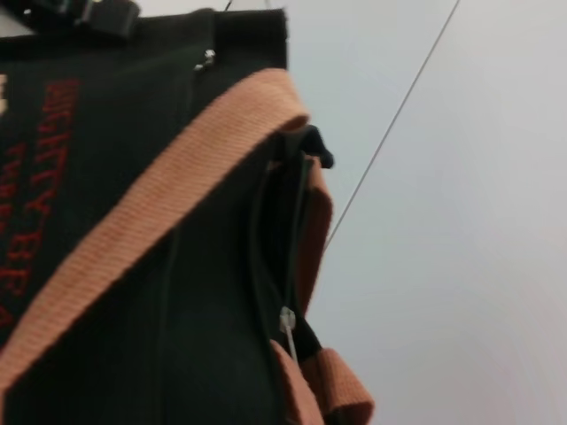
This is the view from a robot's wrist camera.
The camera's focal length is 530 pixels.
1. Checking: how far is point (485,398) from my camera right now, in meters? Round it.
About 0.54 m from the camera.
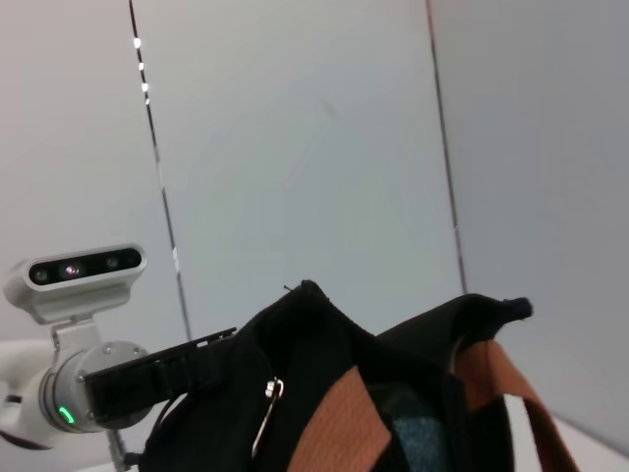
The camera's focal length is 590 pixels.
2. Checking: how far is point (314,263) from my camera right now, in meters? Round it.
About 0.82 m from the camera.
